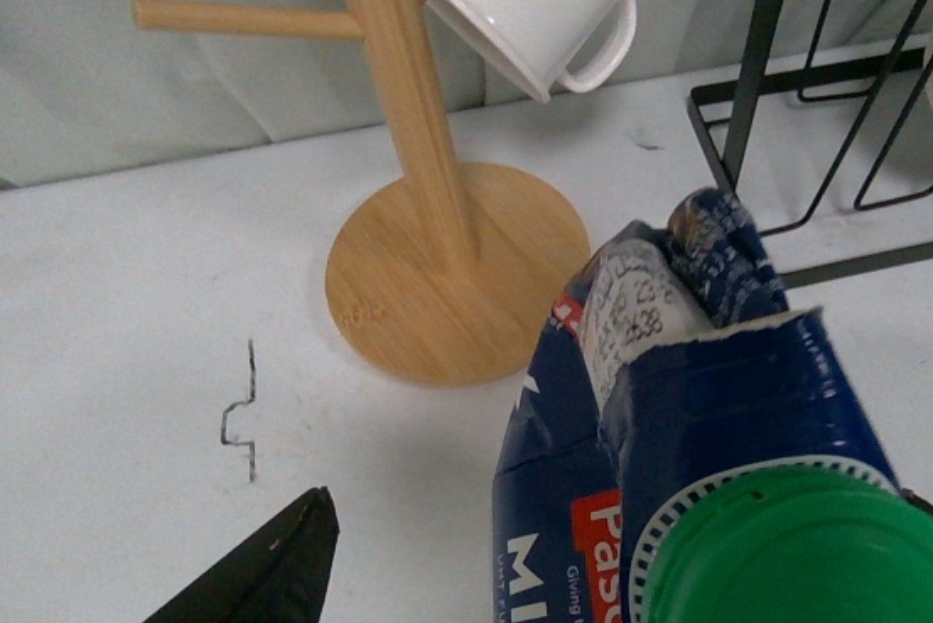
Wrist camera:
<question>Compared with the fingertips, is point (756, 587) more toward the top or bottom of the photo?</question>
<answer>bottom</answer>
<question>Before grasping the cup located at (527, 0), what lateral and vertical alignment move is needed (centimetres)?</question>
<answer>1.2 cm to the left, 6.0 cm up</answer>
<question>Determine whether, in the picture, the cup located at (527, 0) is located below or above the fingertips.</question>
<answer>above</answer>
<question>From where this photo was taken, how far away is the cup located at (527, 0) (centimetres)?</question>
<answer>20.3 cm</answer>
